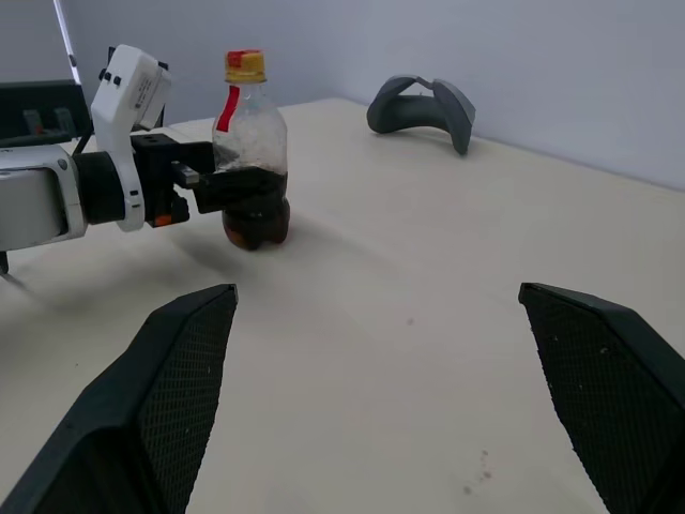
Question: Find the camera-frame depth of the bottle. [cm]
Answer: ~32.3cm.

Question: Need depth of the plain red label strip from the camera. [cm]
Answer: ~31.8cm.

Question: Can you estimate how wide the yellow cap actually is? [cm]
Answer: ~2.7cm.

